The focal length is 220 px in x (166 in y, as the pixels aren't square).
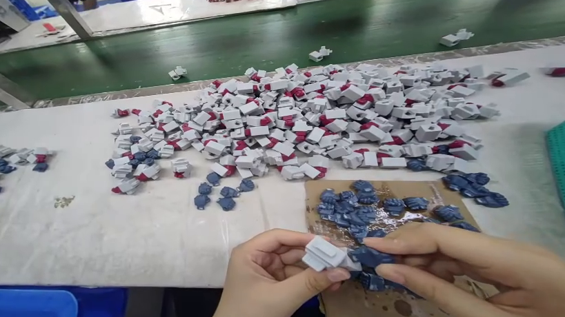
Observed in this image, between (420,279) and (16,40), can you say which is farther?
(16,40)

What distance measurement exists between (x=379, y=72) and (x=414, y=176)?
0.208 m

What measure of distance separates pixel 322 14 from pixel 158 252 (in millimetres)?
909

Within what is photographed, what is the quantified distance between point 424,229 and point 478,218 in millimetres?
188

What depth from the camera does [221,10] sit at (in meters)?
0.601

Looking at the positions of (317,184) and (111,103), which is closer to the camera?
(317,184)

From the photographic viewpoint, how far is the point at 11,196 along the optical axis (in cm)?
24.2

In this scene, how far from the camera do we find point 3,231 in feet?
0.706

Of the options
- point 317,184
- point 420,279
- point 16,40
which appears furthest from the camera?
point 16,40

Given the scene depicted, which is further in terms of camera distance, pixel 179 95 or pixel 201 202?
pixel 179 95

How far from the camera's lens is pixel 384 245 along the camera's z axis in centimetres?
16.6

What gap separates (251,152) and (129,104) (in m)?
0.304

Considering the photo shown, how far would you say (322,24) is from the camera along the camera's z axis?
2.372 feet

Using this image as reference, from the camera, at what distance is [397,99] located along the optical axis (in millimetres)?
337

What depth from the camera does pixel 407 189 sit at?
0.312 metres

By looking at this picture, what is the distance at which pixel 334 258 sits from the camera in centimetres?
16.3

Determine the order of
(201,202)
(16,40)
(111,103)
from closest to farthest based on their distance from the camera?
(201,202) < (111,103) < (16,40)

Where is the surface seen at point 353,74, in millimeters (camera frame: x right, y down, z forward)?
(105, -177, 378)

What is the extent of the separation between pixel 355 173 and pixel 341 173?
18 mm

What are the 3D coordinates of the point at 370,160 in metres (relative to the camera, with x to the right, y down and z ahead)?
(0.101, 0.002, 0.315)

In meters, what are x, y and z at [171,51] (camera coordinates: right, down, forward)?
(-0.343, -0.455, 0.594)

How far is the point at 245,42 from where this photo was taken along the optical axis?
66.2 centimetres

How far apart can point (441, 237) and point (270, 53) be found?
30.79 inches
